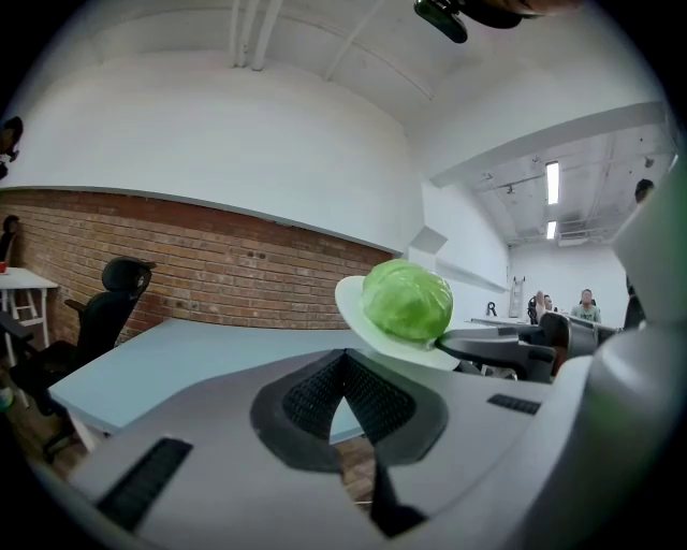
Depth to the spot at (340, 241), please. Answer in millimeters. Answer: 1170mm
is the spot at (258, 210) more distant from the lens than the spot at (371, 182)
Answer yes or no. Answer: no
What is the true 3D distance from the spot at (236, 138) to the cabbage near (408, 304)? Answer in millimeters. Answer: 1228mm
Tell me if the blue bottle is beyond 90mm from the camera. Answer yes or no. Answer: not in view
